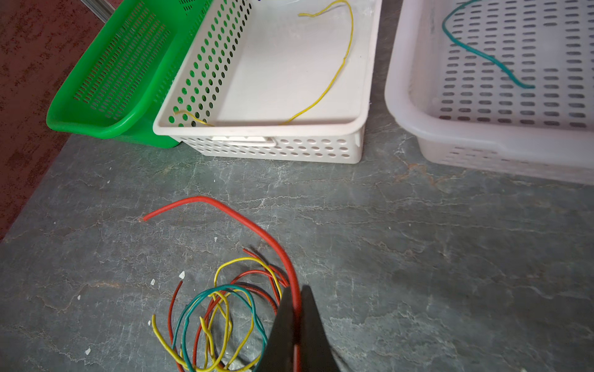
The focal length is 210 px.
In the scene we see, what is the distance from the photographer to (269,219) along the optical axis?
0.830 ft

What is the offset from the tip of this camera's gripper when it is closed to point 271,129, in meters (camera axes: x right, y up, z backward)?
(-0.021, 0.096, -0.098)

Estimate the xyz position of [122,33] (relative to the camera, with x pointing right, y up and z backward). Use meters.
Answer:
(-0.351, 0.283, -0.426)

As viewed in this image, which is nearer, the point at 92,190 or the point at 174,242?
the point at 174,242

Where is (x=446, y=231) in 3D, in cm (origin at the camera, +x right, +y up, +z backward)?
(13.9, -4.2, -18.9)

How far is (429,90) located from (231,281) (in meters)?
0.296

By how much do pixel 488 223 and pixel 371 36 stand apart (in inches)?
7.32

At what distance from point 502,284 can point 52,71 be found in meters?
0.903

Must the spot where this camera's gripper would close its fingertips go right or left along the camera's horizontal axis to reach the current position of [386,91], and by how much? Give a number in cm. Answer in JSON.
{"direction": "right", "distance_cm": 6.2}

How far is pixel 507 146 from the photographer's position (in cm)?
10.6

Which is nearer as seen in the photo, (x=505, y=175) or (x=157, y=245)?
(x=505, y=175)

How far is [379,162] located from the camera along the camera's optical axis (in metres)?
0.232

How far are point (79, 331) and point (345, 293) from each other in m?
0.370

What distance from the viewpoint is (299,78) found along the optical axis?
0.315 meters

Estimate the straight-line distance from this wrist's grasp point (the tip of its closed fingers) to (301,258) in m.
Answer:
0.131

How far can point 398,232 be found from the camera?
0.661ft

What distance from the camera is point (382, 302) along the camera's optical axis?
186 millimetres

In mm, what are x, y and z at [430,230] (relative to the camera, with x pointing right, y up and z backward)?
(128, -42, -193)

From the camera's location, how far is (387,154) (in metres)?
0.232

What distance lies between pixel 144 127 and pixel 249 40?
9.51 inches

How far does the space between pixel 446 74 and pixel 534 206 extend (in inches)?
5.83

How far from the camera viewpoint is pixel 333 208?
23.2 centimetres

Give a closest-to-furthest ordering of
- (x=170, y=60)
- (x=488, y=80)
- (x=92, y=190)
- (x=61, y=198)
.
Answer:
(x=488, y=80), (x=170, y=60), (x=92, y=190), (x=61, y=198)

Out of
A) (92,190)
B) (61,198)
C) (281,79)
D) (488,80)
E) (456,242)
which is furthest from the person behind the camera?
(61,198)

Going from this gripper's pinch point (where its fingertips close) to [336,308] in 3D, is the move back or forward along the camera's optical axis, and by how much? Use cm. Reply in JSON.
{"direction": "forward", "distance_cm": 10.1}

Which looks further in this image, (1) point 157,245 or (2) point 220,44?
(2) point 220,44

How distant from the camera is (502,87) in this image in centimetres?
21.2
